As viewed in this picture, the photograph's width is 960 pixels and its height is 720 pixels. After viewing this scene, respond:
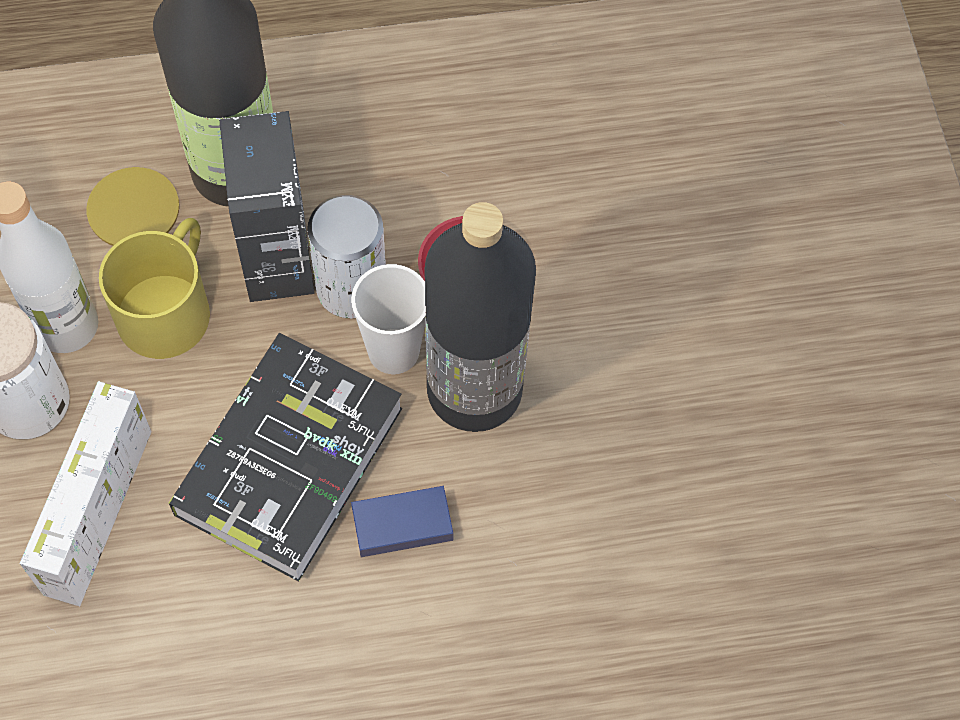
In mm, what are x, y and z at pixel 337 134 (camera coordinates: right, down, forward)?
(-140, -221, 1625)

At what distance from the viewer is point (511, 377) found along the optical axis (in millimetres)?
1415

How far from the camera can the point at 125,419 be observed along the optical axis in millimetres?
1403

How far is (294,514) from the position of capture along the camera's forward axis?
1.425m

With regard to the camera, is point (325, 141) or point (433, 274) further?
point (325, 141)

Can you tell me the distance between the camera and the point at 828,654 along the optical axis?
1.419m

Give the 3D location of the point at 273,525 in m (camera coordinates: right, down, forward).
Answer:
(-0.177, 0.142, 1.420)

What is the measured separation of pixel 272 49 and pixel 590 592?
2.098 ft

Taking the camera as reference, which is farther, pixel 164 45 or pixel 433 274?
pixel 164 45

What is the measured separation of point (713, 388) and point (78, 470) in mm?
571

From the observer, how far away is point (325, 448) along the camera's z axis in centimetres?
145.1

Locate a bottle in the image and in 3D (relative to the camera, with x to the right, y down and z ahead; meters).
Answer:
[43,274], at (-0.367, -0.072, 1.392)

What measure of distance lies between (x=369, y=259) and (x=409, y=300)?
0.195ft

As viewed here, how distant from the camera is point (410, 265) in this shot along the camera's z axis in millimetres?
1567

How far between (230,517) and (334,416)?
128 millimetres

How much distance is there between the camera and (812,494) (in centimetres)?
148.0

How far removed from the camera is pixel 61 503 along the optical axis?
4.475 ft

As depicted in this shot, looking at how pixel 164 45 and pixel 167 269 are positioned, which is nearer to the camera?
pixel 164 45
